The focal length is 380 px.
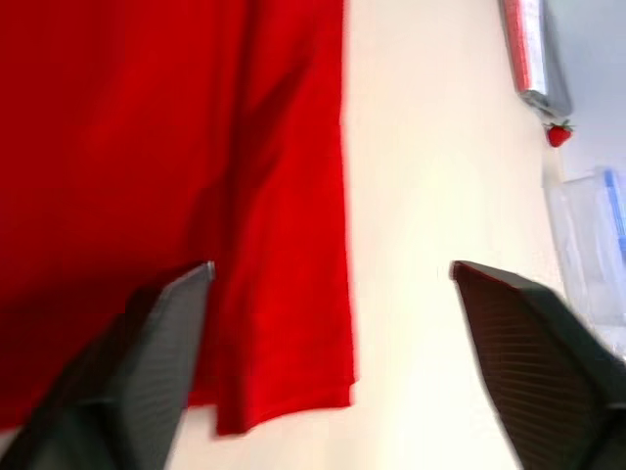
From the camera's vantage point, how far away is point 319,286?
0.136 m

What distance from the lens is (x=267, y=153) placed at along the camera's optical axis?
0.128m

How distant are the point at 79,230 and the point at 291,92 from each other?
88mm

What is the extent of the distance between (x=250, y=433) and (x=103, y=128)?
0.297ft

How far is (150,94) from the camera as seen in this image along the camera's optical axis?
0.106 meters

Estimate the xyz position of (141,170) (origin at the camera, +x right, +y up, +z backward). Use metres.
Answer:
(-0.047, 0.017, -0.103)

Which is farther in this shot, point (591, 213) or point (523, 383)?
point (591, 213)

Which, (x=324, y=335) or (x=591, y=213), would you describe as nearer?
(x=324, y=335)

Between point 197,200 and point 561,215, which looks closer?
point 197,200

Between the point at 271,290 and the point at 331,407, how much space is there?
1.86 inches

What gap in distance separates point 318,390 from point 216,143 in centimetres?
8.7

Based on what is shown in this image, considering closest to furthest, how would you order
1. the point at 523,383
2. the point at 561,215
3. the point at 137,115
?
the point at 523,383, the point at 137,115, the point at 561,215

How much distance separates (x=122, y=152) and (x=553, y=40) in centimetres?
65.8

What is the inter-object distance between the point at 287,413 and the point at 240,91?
0.347ft

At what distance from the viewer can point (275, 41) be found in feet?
0.472

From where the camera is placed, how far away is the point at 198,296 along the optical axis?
0.298ft

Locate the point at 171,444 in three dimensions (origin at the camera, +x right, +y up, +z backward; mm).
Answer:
(-28, -41, -74)

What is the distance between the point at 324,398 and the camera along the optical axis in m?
0.128

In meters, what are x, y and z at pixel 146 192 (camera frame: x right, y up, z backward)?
(-0.046, 0.011, -0.103)

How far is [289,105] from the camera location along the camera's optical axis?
0.139 meters

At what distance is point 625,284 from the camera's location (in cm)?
44.4

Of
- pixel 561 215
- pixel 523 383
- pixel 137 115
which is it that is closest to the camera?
pixel 523 383

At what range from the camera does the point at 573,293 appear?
0.415 meters
